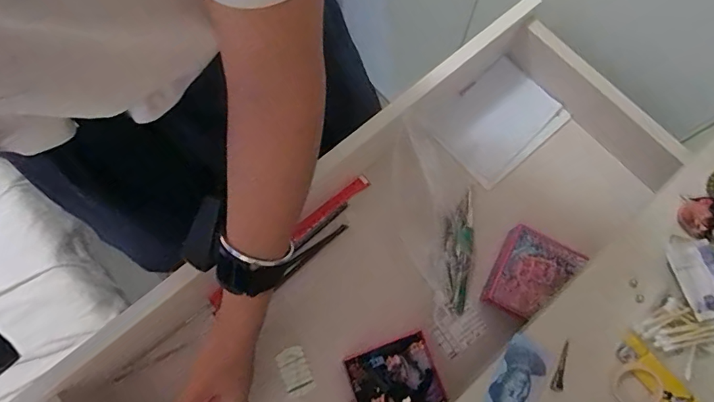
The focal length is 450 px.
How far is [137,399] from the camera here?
0.494 m

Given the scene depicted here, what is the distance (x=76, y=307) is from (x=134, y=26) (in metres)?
0.620

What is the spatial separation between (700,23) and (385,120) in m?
0.323

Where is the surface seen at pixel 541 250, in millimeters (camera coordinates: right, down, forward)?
(205, 54, 491)

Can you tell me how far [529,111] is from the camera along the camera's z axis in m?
0.588

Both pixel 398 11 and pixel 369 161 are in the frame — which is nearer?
pixel 369 161

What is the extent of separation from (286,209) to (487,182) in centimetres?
31.4

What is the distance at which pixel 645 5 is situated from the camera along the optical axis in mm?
420

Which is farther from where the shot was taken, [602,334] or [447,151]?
[447,151]

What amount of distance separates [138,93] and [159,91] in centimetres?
1.9

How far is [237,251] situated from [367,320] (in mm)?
223

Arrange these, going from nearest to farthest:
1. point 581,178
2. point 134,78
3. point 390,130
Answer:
point 134,78
point 390,130
point 581,178

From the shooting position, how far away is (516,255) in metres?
0.490

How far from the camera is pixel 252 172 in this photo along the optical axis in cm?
31.9

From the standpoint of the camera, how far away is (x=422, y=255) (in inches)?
20.63

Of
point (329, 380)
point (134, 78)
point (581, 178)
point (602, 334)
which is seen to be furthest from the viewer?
point (581, 178)

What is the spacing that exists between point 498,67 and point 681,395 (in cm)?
41.6

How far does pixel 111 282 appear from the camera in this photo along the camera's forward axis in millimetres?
799

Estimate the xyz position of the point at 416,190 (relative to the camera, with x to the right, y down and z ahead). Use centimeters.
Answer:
(7.2, -1.3, 53.7)

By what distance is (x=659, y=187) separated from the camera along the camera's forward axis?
0.531 meters

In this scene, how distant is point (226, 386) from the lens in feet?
1.347

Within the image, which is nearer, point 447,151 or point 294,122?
point 294,122

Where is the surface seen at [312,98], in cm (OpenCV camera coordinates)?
(-2.8, -6.5, 28.4)
